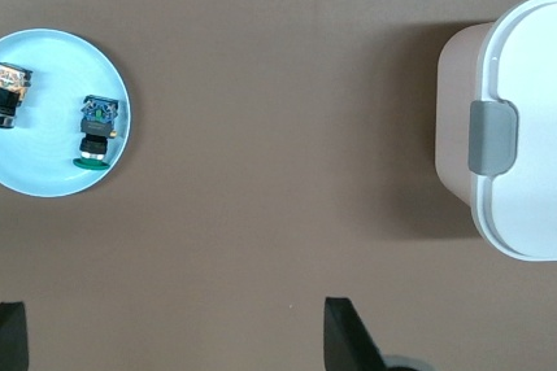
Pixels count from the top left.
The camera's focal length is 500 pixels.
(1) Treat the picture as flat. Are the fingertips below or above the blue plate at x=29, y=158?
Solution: In the picture, the fingertips are below the blue plate at x=29, y=158.
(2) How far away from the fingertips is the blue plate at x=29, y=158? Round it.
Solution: 18 inches away.
